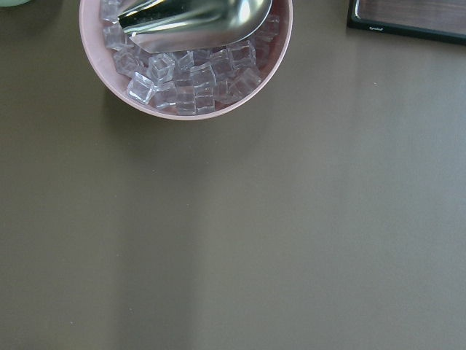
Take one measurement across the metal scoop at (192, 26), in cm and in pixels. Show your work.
Actual span ≈ 13.2 cm
Edge pixels: (121, 26), (259, 26)
Span in the image = 259 - 121 = 138 px
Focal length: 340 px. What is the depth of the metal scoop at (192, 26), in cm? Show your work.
Depth = focal length * actual span / span in the image = 340 * 13.2 / 138 = 32.5 cm
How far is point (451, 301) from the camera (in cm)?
38.9
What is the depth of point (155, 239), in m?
0.395
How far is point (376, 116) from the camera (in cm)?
40.0
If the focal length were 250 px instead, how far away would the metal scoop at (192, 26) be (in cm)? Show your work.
Depth = focal length * actual span / span in the image = 250 * 13.2 / 138 = 23.9 cm
